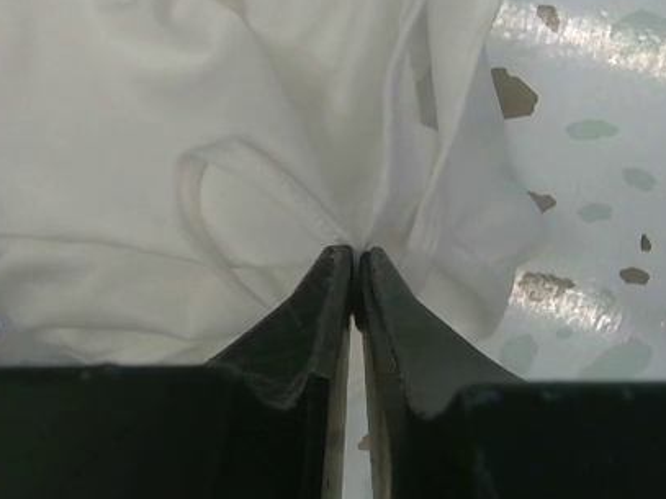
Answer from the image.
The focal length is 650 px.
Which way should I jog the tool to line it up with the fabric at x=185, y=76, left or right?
left

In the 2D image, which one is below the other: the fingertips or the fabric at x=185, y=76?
the fingertips

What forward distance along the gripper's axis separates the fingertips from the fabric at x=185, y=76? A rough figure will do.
~7 centimetres

